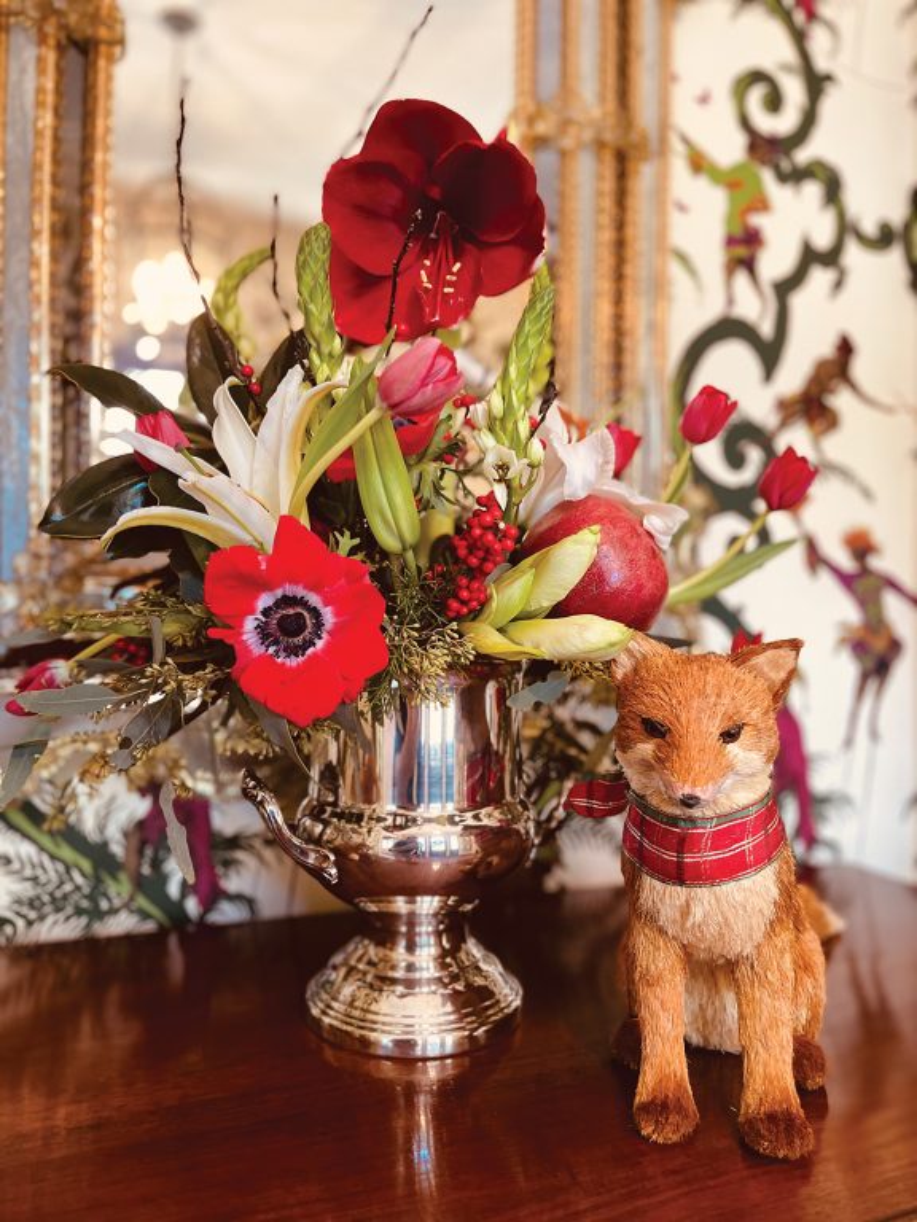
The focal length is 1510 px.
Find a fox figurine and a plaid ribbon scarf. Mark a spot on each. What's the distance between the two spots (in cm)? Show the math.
Fox figurine: at (717, 893), depth ~ 87.5 cm
Plaid ribbon scarf: at (702, 842), depth ~ 87.5 cm
Difference across the image ~ 3.1 cm
Depth difference = 87.5 - 87.5 = 0.0 cm
Distance = sqrt(difference across the image**2 + depth difference**2) = sqrt(3.1**2 + 0.0**2) = 3.1 cm
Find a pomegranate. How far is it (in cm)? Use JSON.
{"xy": [613, 564], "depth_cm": 95.6}
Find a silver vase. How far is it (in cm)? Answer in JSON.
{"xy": [414, 867], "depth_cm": 95.8}
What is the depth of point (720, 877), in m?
0.874
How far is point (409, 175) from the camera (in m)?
0.937
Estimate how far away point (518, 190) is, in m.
0.932
